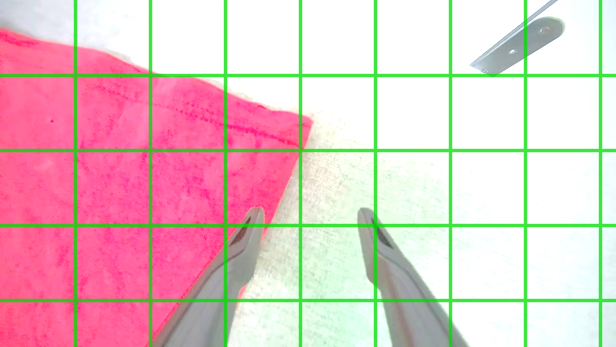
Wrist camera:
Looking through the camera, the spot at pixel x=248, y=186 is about 133 mm away.
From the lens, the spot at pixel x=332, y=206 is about 140 mm away.
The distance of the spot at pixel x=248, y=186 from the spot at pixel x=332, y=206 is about 50 mm.
